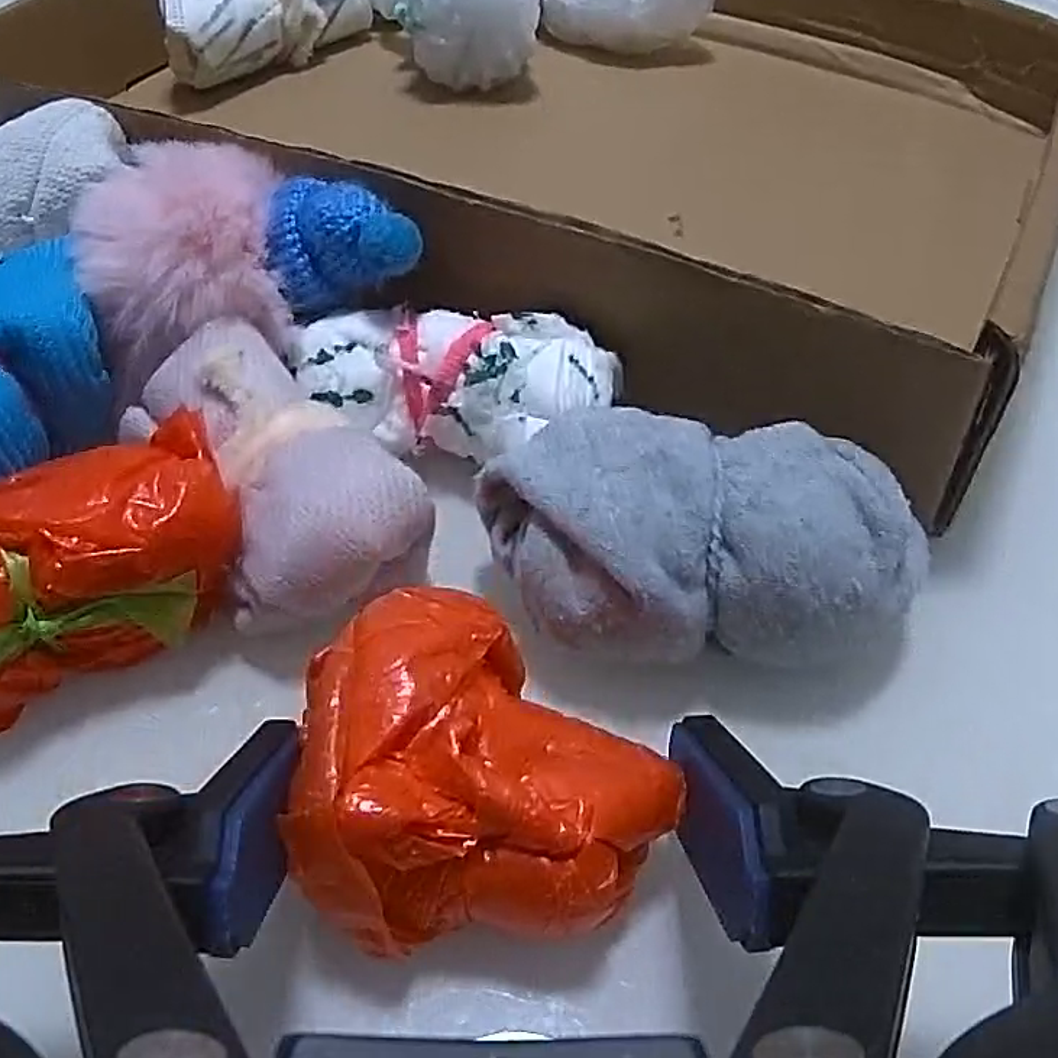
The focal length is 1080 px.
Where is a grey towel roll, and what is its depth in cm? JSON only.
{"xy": [644, 537], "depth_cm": 16.5}
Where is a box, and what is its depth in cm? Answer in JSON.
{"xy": [805, 212], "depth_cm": 28.9}
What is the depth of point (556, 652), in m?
0.189
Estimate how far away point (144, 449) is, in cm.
18.2
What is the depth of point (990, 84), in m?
0.338
